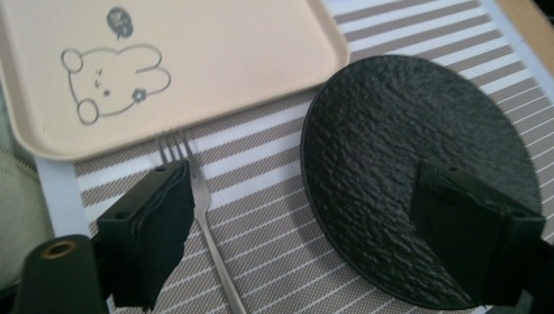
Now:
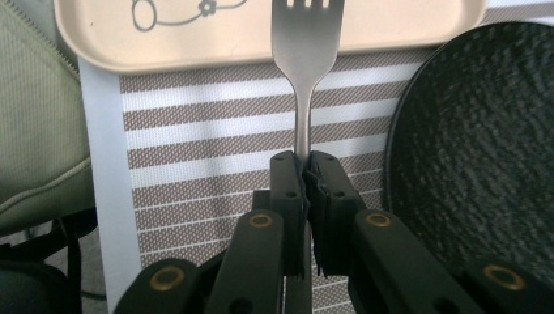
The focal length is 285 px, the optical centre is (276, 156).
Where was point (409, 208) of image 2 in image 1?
[334, 210]
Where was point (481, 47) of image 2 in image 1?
[353, 79]
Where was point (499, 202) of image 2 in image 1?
[407, 188]
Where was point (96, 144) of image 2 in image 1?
[59, 225]
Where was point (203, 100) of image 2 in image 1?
[149, 166]
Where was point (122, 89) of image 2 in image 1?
[77, 174]
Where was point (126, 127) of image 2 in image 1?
[84, 204]
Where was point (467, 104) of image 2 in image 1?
[357, 120]
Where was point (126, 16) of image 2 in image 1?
[72, 116]
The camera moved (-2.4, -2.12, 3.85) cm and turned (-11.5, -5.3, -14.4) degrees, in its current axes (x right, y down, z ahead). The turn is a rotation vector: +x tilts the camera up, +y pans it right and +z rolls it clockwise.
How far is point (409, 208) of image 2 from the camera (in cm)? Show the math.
In image 1: (334, 210)
Lens distortion: small
Corrected for the turn = (334, 210) rotated by (11.5, 5.3, 14.4) degrees = (352, 169)
Parallax in x = 352 - 409 = -57 px
Pixels from centre = 352 - 276 = 76 px
Depth = (focal length · move right - pixels from centre · move ahead) / parallax = (285 · (-2.4) - 76 · 3.85) / (-57) = (-684 - 292.6) / (-57) = -976.6 / (-57) = 17.1 cm
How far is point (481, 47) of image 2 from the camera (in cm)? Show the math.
In image 1: (353, 79)
Lens distortion: small
Corrected for the turn = (353, 79) rotated by (11.5, 5.3, 14.4) degrees = (415, 38)
Parallax in x = 415 - 481 = -66 px
Pixels from centre = 415 - 276 = 139 px
Depth = (focal length · move right - pixels from centre · move ahead) / parallax = (285 · (-2.4) - 139 · 3.85) / (-66) = (-684 - 535.15) / (-66) = -1219.15 / (-66) = 18.5 cm
